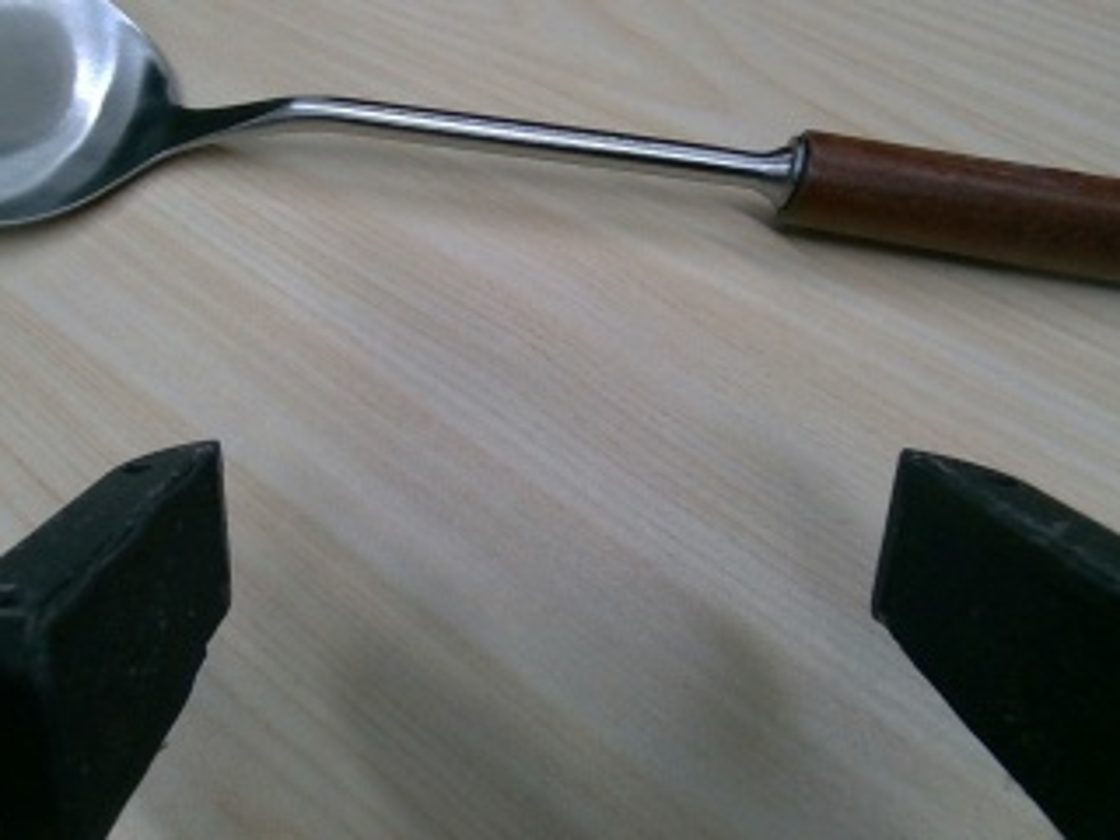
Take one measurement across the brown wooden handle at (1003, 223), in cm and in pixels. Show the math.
Physical size ≈ 1.7 cm
Opposite edges: (998, 260), (1013, 167)
Apparent size = √((1013 - 998)² + (260 - 167)²) = 94 px
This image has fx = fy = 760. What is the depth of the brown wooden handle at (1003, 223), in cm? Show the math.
Depth = focal length × physical size / apparent size = 760 × 1.7 / 94 = 13.7 cm
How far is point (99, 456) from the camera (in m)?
0.133
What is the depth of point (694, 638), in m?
0.118
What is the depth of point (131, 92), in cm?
17.2
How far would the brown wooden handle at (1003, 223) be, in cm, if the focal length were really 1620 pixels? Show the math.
Depth = focal length × physical size / apparent size = 1620 × 1.7 / 94 = 29.3 cm
